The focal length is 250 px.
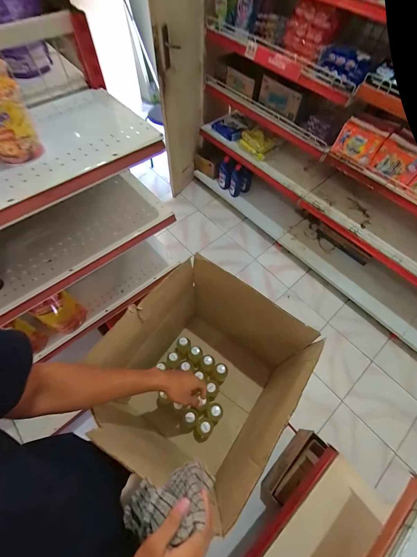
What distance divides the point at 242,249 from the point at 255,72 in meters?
0.97

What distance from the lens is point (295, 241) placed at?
1.63 meters

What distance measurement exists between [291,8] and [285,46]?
119mm

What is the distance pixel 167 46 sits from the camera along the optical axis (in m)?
1.21

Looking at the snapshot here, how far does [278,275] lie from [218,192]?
0.78 metres

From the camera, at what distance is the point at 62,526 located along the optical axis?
325 mm

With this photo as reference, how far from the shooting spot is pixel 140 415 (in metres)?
0.85

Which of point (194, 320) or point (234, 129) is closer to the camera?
point (194, 320)

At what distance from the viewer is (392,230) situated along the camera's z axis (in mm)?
1384

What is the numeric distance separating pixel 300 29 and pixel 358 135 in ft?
1.60

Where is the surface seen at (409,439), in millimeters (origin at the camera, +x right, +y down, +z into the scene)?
(954, 764, 1192)

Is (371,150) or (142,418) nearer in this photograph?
(142,418)

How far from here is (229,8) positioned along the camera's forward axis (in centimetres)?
122.4

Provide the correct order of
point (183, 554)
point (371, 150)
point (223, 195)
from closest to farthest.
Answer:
point (183, 554) < point (371, 150) < point (223, 195)

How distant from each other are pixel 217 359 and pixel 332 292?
1039 mm

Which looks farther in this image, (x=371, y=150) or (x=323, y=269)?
(x=323, y=269)

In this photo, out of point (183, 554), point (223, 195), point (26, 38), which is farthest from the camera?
point (223, 195)

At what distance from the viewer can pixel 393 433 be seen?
1.22 meters

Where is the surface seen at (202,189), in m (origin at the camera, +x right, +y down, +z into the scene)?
(-0.051, -0.706, 1.991)

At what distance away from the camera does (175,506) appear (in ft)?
1.14

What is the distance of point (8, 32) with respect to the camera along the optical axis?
49.1cm

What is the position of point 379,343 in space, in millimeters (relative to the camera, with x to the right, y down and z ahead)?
(979, 373, 1444)

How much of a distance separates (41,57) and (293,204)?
1513 mm
